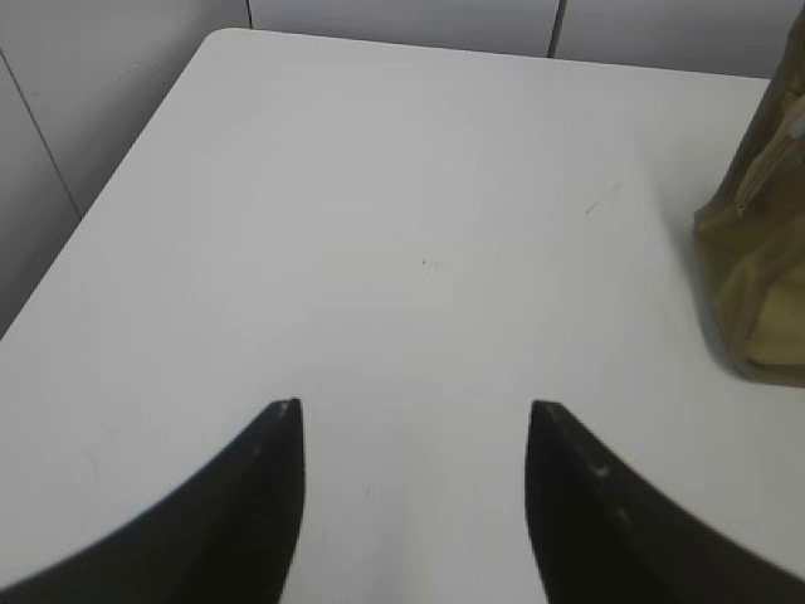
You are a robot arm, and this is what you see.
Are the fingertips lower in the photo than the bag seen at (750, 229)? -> yes
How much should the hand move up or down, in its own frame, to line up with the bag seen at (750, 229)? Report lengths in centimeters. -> 4.8 cm down
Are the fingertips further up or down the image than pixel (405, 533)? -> up
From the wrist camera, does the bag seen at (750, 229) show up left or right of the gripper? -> right
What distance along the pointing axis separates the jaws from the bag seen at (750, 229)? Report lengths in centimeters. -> 31.3 cm
